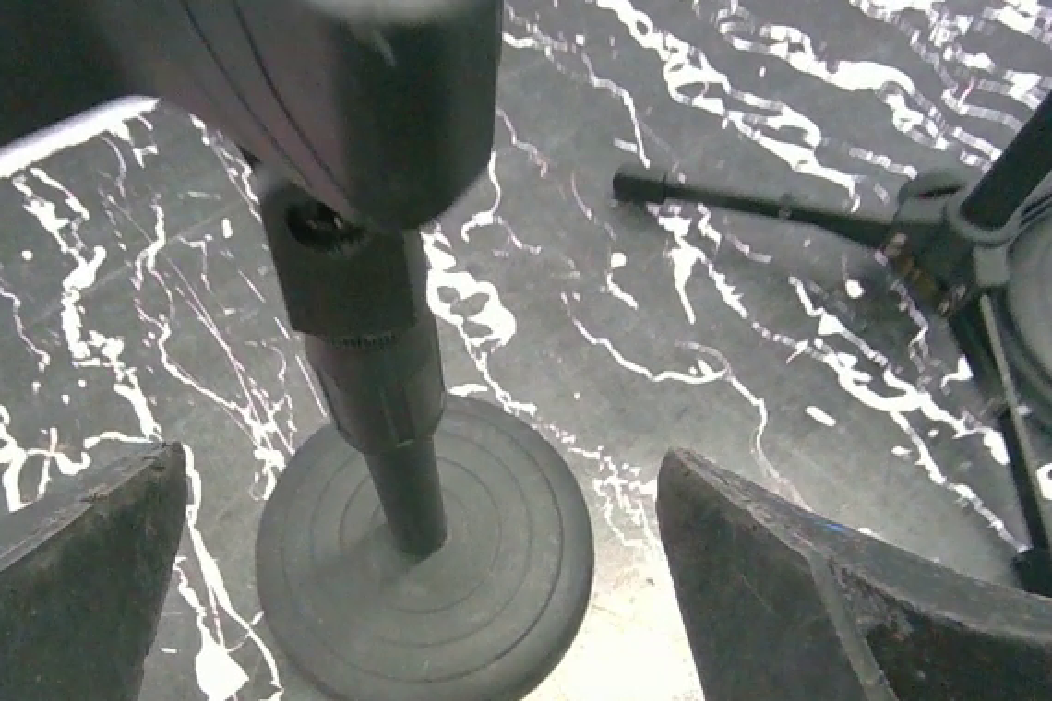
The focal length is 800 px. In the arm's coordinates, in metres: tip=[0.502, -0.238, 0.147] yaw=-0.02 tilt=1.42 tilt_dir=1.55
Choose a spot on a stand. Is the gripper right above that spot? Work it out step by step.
Stand: pixel (1003, 292)
Going straight down, the gripper lands at: (442, 610)
Offset right in the picture ~ 0.207 m
Offset up in the picture ~ 0.110 m
Picture right, in the arm's axes = (cos(yaw), sin(yaw)) = (cos(-0.02), sin(-0.02)) = (1.000, -0.020)
Picture up, in the arm's axes = (-sin(yaw), cos(yaw)) = (0.020, 1.000)
Move = offset right * picture right + offset up * picture up = 0.207 * (1.000, -0.020) + 0.110 * (0.020, 1.000) = (0.209, 0.106) m
Target = tip + move = (0.502, -0.238) + (0.209, 0.106) = (0.711, -0.132) m
Length of the move = sqrt(0.209**2 + 0.106**2) = 0.234 m
Lined up (within 0.02 m)? 0.234 >= 0.02, so no
